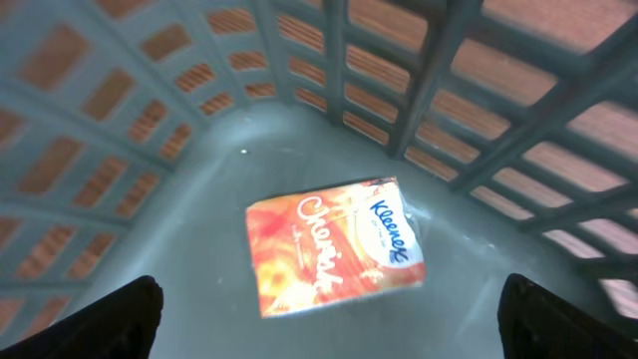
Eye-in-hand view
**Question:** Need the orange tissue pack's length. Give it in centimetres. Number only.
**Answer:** 7.4

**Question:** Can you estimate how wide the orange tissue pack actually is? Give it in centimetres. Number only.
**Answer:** 5.0

